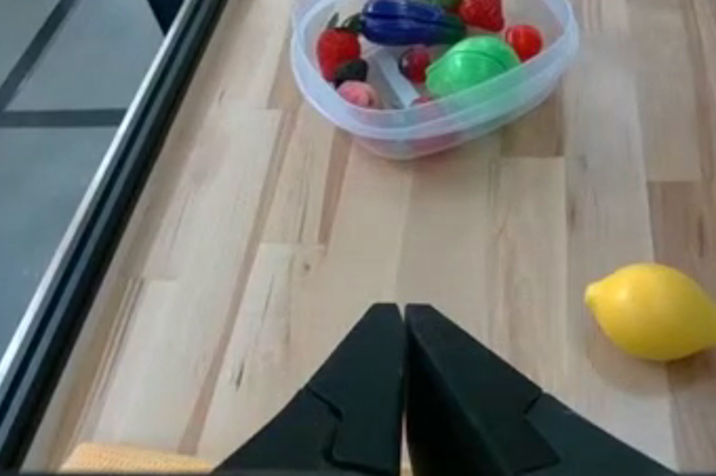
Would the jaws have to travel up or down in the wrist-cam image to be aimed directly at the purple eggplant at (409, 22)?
up
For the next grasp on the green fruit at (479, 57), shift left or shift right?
right
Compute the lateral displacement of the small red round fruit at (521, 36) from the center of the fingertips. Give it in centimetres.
right 9.9
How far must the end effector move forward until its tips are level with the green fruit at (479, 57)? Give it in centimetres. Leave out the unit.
32.3
